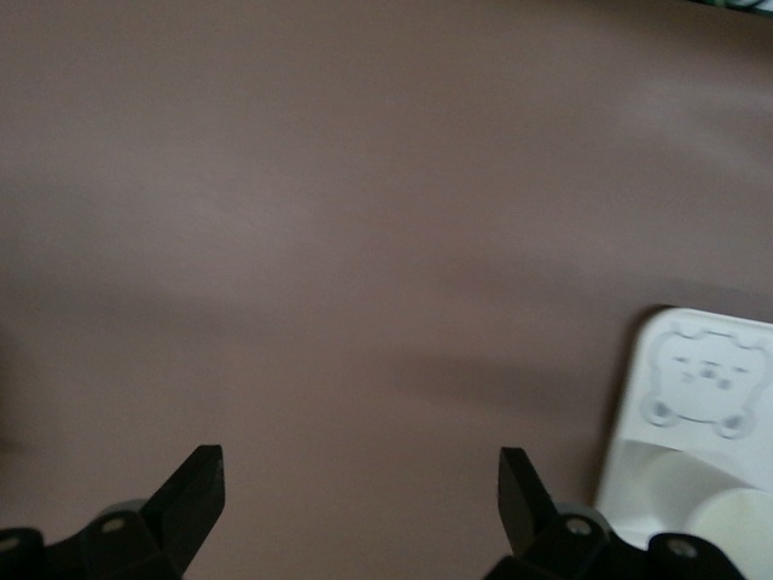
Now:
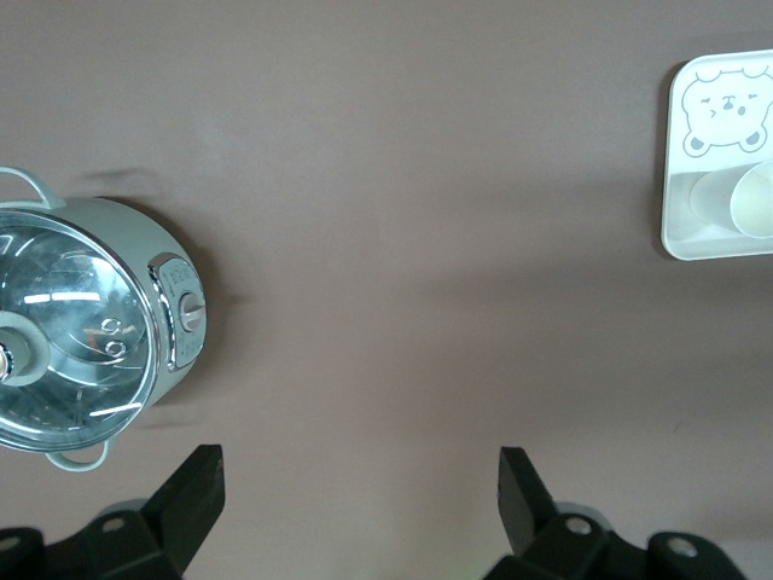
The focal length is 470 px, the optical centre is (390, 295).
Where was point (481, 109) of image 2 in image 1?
[393, 291]
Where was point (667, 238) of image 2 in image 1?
hidden
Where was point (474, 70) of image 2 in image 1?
[395, 241]
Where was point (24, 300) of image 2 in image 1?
out of view
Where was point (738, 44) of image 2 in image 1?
[731, 302]
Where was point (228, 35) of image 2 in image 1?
[92, 113]
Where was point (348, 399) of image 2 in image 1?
out of view
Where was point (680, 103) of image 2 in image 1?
[649, 354]
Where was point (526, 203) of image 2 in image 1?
[425, 424]
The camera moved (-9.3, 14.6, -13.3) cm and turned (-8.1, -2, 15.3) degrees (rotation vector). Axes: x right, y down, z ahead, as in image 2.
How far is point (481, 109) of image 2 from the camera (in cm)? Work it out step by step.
Same point in image 1: (393, 291)
Lens distortion: small
Without the rotation = (393, 291) rotated by (8.1, 2, -15.3) degrees = (399, 222)
Disparity in y = 222 − 109 = 113 px
Pixels from centre = 222 − 295 = -73 px
Depth = (focal length × move down − pixels from centre × move ahead) ÷ disparity = (470 × 14.6 − (-73) × (-13.3)) ÷ 113 = (6862 − 970.9) ÷ 113 = 5891.1 ÷ 113 = 52.1 cm
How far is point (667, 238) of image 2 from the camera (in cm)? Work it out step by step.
Same point in image 1: hidden, so can't triangulate
Estimated depth ≈ 54.5 cm
